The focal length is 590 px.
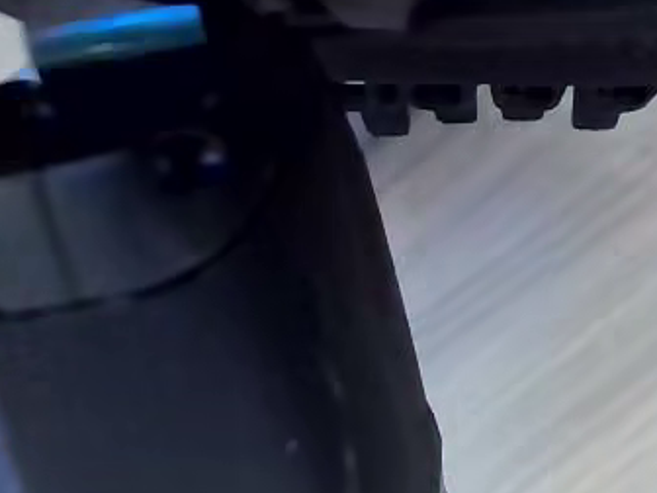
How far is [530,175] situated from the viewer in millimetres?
216

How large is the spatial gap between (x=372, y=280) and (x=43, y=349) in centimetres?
2.9

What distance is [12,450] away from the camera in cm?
5.3

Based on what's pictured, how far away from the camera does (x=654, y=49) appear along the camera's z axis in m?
0.06

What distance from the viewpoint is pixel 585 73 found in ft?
0.23

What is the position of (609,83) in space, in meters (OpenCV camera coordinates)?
(0.037, -0.022, 0.073)

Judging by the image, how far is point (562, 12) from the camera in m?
0.05

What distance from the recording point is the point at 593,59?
65 mm

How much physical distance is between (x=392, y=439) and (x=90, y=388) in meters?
0.03

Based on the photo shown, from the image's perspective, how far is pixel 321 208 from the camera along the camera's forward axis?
5.4 cm

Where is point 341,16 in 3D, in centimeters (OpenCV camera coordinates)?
(0.1, -2.3, 5.9)

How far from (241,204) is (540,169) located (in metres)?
0.19

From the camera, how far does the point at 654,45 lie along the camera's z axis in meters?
0.06

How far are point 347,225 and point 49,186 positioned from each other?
0.080 ft

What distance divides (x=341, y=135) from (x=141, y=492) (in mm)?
36

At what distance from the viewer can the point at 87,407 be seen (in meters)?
0.05

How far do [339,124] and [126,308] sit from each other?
0.03 metres

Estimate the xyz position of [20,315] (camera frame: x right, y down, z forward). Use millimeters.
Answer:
(-22, 5, 49)
